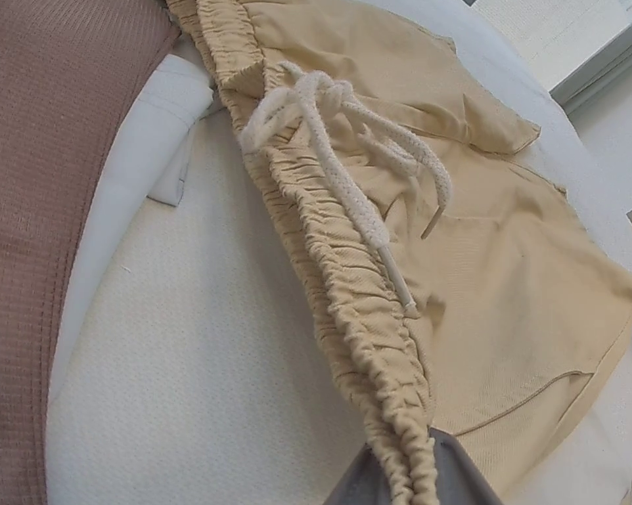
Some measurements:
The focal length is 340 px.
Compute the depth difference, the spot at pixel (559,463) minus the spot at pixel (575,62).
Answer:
-128.4 cm.
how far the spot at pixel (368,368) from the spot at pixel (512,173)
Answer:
34.1 cm.
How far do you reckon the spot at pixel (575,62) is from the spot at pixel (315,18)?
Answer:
216.3 cm.
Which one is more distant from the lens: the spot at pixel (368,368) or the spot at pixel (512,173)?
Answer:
The spot at pixel (512,173).
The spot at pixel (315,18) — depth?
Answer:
19.6 cm.
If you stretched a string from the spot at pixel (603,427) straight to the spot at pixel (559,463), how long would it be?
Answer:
9.7 cm.
